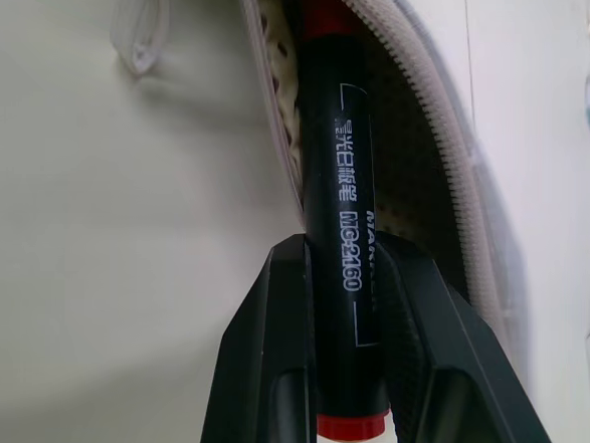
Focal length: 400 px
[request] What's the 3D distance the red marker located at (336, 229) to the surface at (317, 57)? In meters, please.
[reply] 0.041
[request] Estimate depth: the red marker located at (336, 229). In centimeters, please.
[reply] 8.8
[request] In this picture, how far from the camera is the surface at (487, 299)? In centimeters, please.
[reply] 8.5
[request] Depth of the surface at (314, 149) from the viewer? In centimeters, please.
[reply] 9.3
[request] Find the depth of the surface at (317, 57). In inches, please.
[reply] 3.7
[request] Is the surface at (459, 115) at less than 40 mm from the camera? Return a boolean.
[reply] False
